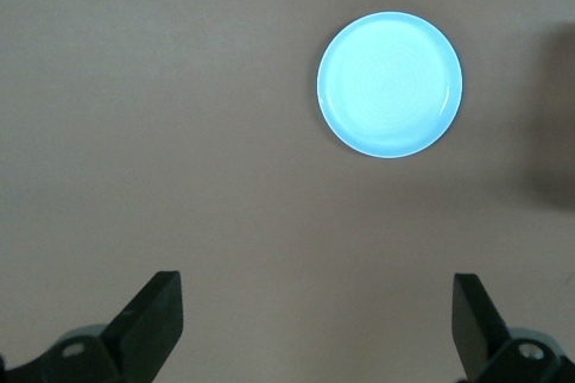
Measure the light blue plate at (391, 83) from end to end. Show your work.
True span ≈ 18.6 cm
Endpoints: (389, 12), (389, 157)
Span in pixels = 157 - 12 = 145 px
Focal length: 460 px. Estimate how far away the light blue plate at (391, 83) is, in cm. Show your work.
Distance = focal length · true span / span in pixels = 460 · 18.6 / 145 = 59.0 cm
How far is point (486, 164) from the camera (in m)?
0.62
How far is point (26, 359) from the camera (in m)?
0.63
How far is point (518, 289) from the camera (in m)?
0.64
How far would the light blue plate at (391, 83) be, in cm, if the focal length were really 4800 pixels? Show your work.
Distance = focal length · true span / span in pixels = 4800 · 18.6 / 145 = 615.7 cm
